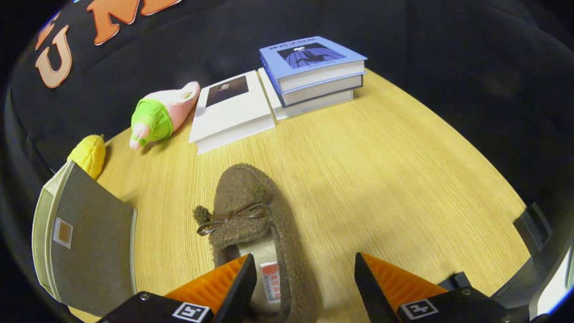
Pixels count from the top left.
### the depth at the thin shiny bow at (229, 216), in cm? Roughly is fine. Say it as you would aloud.
Nineteen centimetres.

### Report the depth value at the brown shoe at (262, 246). Report lengths in cm. Roughly is fine. Say it as you would aloud.
Twenty centimetres.

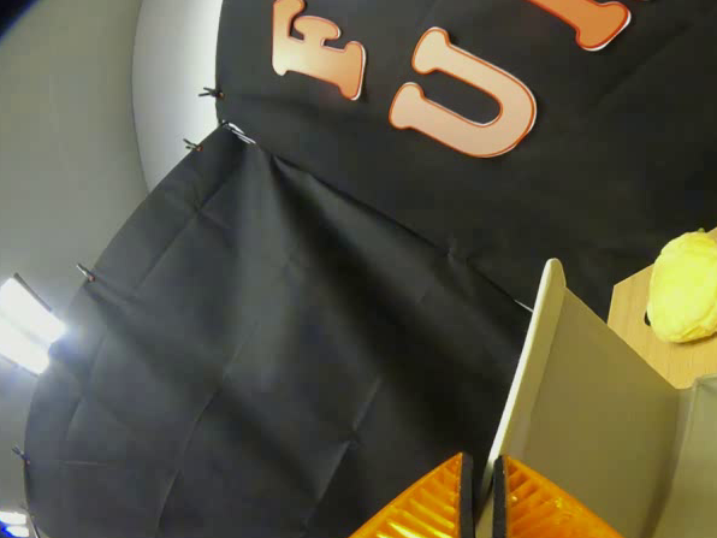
### the depth at the yellow plush ball at (695, 285), in cm? Roughly is fine. Say it as you would aloud.
Thirty-seven centimetres.

### Report the depth value at point (203, 283). Report lengths in cm. Roughly is fine. Say it as you would aloud.
One hundred five centimetres.

